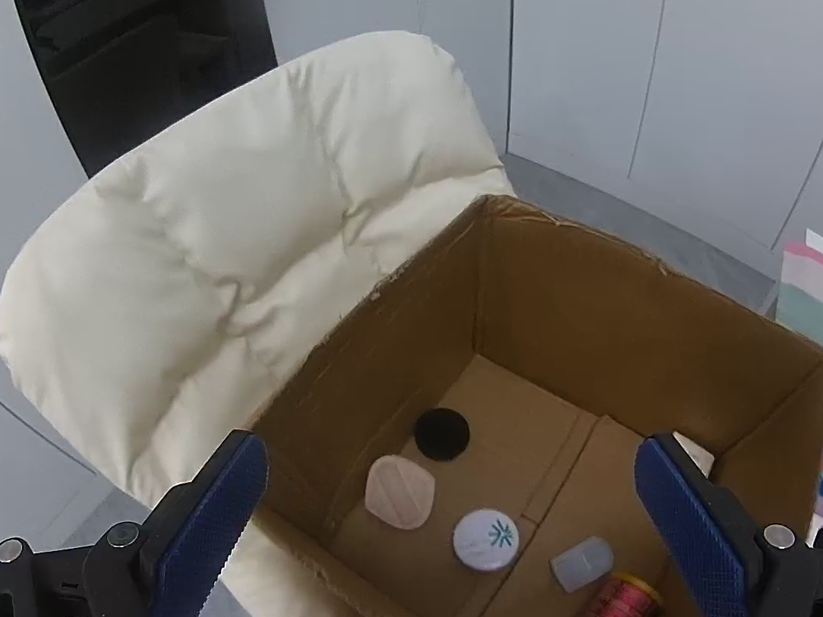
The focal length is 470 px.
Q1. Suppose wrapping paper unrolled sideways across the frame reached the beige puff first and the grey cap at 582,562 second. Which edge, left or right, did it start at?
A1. Left.

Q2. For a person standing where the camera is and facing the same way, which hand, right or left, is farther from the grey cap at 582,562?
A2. Left.

